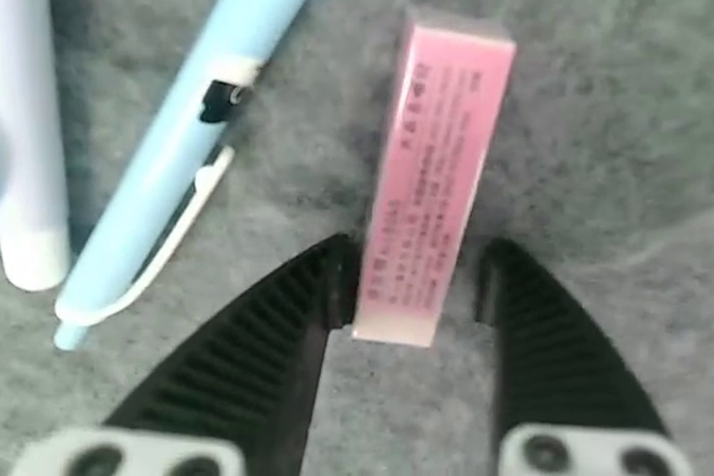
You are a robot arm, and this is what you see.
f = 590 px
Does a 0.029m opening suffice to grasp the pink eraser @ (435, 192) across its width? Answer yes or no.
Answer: Yes
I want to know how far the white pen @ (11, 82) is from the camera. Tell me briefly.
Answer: Around 0.095m.
